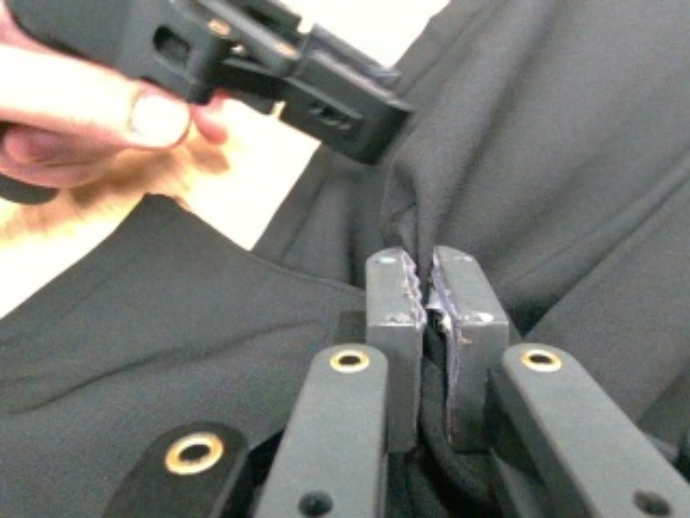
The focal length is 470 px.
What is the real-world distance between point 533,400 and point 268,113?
0.389 ft

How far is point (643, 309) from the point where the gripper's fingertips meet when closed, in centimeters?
6.3

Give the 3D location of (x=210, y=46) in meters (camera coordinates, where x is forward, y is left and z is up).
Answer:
(0.118, 0.033, 0.053)

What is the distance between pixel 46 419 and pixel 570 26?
0.24 m

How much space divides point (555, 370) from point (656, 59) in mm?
171

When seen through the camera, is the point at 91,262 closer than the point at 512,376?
No

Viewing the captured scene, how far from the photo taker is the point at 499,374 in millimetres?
78

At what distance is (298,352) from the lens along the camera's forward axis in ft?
0.48

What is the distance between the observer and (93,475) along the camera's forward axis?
0.12 metres

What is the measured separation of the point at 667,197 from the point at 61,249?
0.761 feet

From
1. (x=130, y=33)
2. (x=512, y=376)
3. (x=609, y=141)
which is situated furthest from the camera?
(x=609, y=141)

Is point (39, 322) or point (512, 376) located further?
point (39, 322)

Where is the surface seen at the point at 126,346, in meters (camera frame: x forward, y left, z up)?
(0.170, 0.076, -0.031)

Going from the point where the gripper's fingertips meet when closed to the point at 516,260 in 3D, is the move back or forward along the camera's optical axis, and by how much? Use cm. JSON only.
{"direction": "forward", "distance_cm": 3.7}

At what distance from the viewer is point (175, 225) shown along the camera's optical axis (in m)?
0.20

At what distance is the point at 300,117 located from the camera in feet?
0.50

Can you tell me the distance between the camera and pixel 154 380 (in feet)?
0.48

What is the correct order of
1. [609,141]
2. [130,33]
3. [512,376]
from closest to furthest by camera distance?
[512,376]
[130,33]
[609,141]

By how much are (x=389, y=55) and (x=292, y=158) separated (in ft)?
0.26

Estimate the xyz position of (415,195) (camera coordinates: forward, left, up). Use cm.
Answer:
(16.9, -2.6, 2.3)

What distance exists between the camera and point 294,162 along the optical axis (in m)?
0.21

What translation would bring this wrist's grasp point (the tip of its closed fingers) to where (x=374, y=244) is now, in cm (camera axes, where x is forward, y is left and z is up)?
(5.7, 0.6, 1.1)

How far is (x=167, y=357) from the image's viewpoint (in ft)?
0.53

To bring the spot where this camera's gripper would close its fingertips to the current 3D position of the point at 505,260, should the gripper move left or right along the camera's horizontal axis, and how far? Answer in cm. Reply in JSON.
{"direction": "right", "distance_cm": 3.6}

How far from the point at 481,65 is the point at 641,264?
10.9 cm

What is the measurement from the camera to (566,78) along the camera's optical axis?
183 millimetres

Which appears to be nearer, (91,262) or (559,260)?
(559,260)
